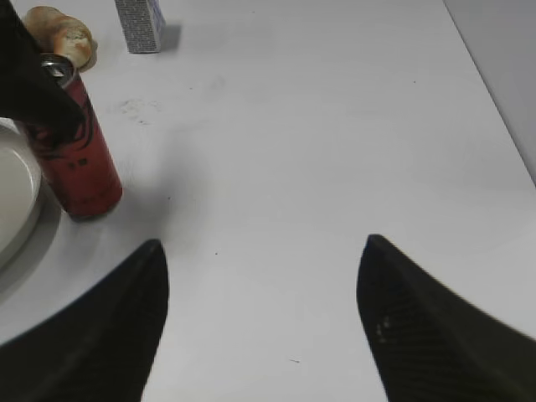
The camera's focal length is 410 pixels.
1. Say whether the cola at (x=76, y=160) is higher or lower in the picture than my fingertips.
higher
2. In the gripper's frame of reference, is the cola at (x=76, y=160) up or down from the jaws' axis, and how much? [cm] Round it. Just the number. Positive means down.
5
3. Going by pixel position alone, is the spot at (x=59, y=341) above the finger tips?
no
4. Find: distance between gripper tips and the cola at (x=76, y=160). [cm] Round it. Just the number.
27
